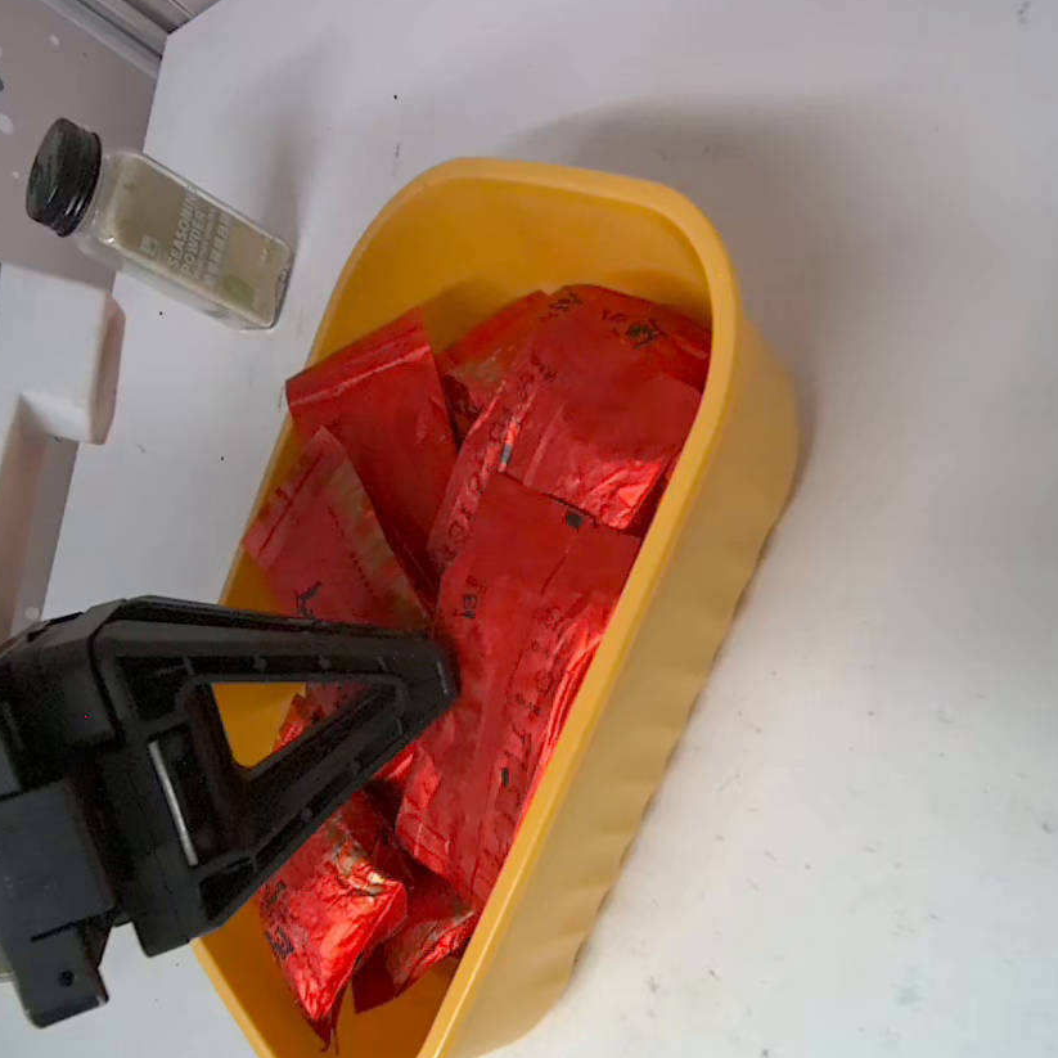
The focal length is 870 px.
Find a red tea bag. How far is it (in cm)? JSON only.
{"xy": [536, 576], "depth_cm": 21.0}
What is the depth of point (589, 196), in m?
0.23
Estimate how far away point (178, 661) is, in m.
0.19
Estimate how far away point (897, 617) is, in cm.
22.2
